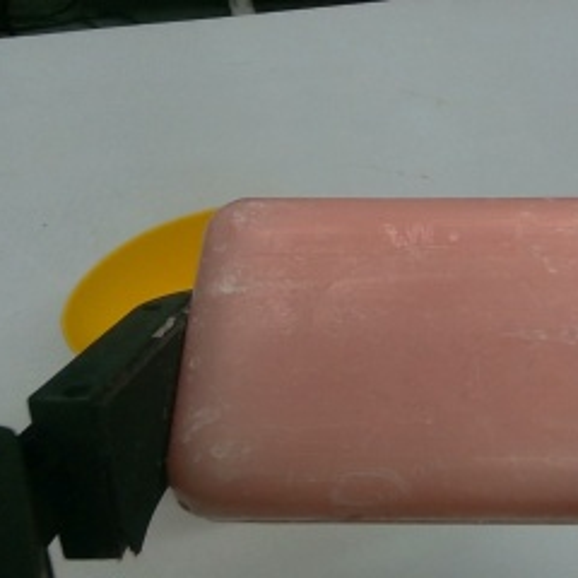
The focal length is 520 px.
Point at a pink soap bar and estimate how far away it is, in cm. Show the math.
Location: (432, 379)
Edge pixels: (433, 201), (433, 518)
Size in pixels = 518 - 201 = 317 px
Physical size ~ 4.3 cm
Distance from the camera = focal length * physical size / size in pixels = 520 * 4.3 / 317 = 7.1 cm
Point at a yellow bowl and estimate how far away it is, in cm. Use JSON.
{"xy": [148, 270], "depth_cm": 19.2}
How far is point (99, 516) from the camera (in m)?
0.063
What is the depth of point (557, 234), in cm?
7.4
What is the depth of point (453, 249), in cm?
7.3
